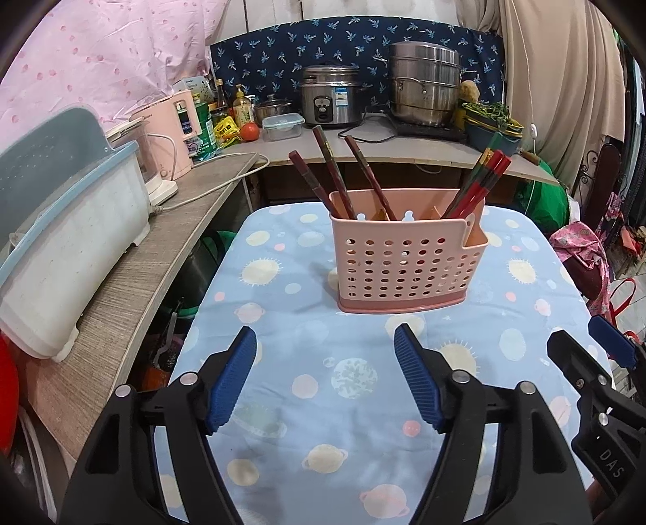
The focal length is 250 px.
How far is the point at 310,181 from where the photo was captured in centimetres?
19.7

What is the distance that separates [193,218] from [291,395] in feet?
1.17

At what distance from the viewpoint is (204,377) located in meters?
0.07

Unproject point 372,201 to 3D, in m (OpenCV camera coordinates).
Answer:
(0.056, -0.069, 0.274)

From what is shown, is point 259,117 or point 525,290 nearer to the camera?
point 525,290

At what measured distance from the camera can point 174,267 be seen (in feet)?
1.08

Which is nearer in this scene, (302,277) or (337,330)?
(337,330)

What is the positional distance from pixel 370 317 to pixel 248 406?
7.45 inches

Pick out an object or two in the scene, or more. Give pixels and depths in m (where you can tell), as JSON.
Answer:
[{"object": "pink perforated utensil basket", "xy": [404, 263], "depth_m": 0.260}, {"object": "blue planet-print table", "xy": [307, 412], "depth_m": 0.232}, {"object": "white dish bin", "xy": [60, 242]}, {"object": "wooden counter", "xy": [133, 259], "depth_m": 0.346}, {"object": "steel steamer pot", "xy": [424, 89], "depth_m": 0.630}, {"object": "rice cooker", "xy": [329, 101], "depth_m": 0.766}]

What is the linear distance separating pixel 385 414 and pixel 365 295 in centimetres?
14.5

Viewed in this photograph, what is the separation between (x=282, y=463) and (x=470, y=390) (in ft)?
0.75

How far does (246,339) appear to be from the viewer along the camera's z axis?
101 mm

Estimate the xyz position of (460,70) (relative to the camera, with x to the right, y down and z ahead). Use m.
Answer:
(0.483, -0.678, 0.578)

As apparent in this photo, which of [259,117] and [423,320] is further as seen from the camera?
[259,117]

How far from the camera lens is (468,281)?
0.952ft

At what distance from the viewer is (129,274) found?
1.041ft

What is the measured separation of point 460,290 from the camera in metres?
0.30

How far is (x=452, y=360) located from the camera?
0.25 meters
